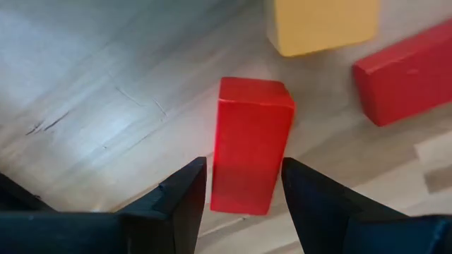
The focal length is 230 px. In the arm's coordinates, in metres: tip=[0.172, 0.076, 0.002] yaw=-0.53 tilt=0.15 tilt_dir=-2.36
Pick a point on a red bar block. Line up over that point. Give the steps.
Red bar block: pixel (248, 144)
Spot straight below the gripper: (248, 169)
Offset right in the picture ≈ -0.002 m
Offset up in the picture ≈ 0.019 m
Picture right, in the arm's axes = (cos(yaw), sin(yaw)) = (cos(-0.53), sin(-0.53)) = (0.863, -0.506)
Picture up, in the arm's axes = (-sin(yaw), cos(yaw)) = (0.506, 0.863)
Move = offset right × picture right + offset up × picture up = -0.002 × (0.863, -0.506) + 0.019 × (0.506, 0.863) = (0.008, 0.017) m
Goal = tip + move = (0.172, 0.076) + (0.008, 0.017) = (0.180, 0.093) m
Length of the move = √(0.008² + 0.017²) = 0.019 m
Lined up to begin with (within 0.02 m)? 0.019 < 0.02, so yes
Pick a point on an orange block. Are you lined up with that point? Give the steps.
Orange block: pixel (325, 25)
Spot straight below the gripper: (248, 169)
Offset right in the picture ≈ 0.020 m
Offset up in the picture ≈ 0.063 m
Picture right, in the arm's axes = (cos(yaw), sin(yaw)) = (cos(-0.53), sin(-0.53)) = (0.863, -0.506)
Picture up, in the arm's axes = (-sin(yaw), cos(yaw)) = (0.506, 0.863)
Move = offset right × picture right + offset up × picture up = 0.020 × (0.863, -0.506) + 0.063 × (0.506, 0.863) = (0.049, 0.044) m
Goal = tip + move = (0.172, 0.076) + (0.049, 0.044) = (0.221, 0.120) m
Length of the move = √(0.049² + 0.044²) = 0.066 m
Lined up (within 0.02 m)? 0.066 ≥ 0.02, so no
